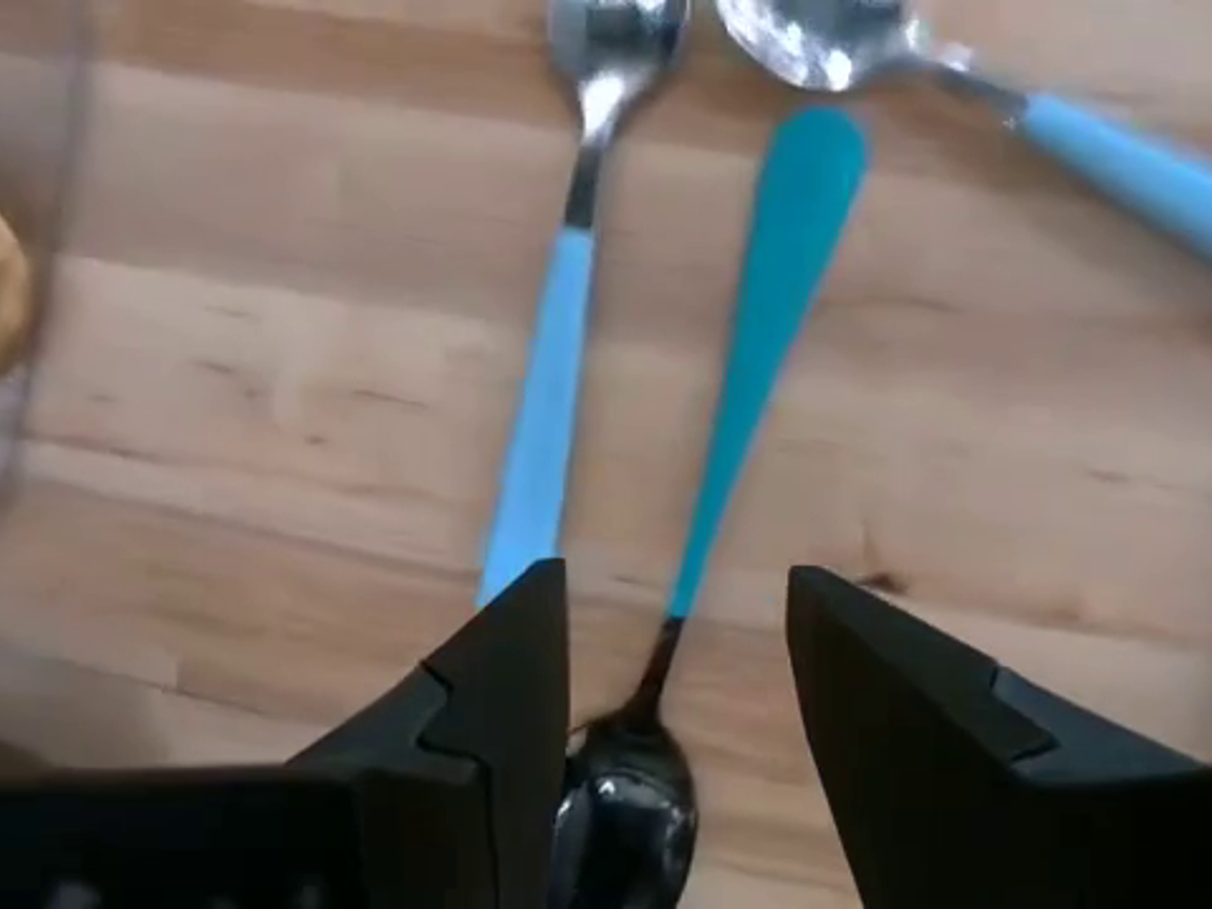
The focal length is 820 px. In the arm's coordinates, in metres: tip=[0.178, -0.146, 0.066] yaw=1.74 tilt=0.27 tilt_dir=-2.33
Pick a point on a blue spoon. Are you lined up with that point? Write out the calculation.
Blue spoon: pixel (1162, 152)
Spot straight below the gripper: (724, 487)
Gap right in the image ≈ 0.083 m
Gap up in the image ≈ 0.069 m
Image right, in the arm's axes = (cos(yaw), sin(yaw)) = (cos(1.74), sin(1.74)) = (-0.168, 0.986)
Image up, in the arm's axes = (-sin(yaw), cos(yaw)) = (-0.986, -0.168)
Move = gap right * image right + gap up * image up = 0.083 * (-0.168, 0.986) + 0.069 * (-0.986, -0.168) = (-0.082, 0.070) m
New position = tip + move = (0.178, -0.146) + (-0.082, 0.070) = (0.096, -0.076) m
Length of the move = sqrt((-0.082)^2 + 0.070^2) = 0.108 m
Lined up (within 0.02 m)? 0.108 >= 0.02, so no
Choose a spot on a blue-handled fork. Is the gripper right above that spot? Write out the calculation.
Blue-handled fork: pixel (559, 380)
Spot straight below the gripper: (724, 487)
Gap right in the image ≈ -0.038 m
Gap up in the image ≈ 0.024 m
Image right, in the arm's axes = (cos(yaw), sin(yaw)) = (cos(1.74), sin(1.74)) = (-0.168, 0.986)
Image up, in the arm's axes = (-sin(yaw), cos(yaw)) = (-0.986, -0.168)
Move = gap right * image right + gap up * image up = -0.038 * (-0.168, 0.986) + 0.024 * (-0.986, -0.168) = (-0.017, -0.042) m
New position = tip + move = (0.178, -0.146) + (-0.017, -0.042) = (0.161, -0.188) m
Length of the move = sqrt((-0.017)^2 + (-0.042)^2) = 0.045 m
Lined up (within 0.02 m)? 0.045 >= 0.02, so no
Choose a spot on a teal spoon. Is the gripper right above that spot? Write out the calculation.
Teal spoon: pixel (746, 357)
Spot straight below the gripper: (724, 487)
Gap right in the image ≈ 0.004 m
Gap up in the image ≈ 0.029 m
Image right, in the arm's axes = (cos(yaw), sin(yaw)) = (cos(1.74), sin(1.74)) = (-0.168, 0.986)
Image up, in the arm's axes = (-sin(yaw), cos(yaw)) = (-0.986, -0.168)
Move = gap right * image right + gap up * image up = 0.004 * (-0.168, 0.986) + 0.029 * (-0.986, -0.168) = (-0.029, -0.001) m
New position = tip + move = (0.178, -0.146) + (-0.029, -0.001) = (0.149, -0.147) m
Length of the move = sqrt((-0.029)^2 + (-0.001)^2) = 0.029 m
Lined up (within 0.02 m)? 0.029 >= 0.02, so no
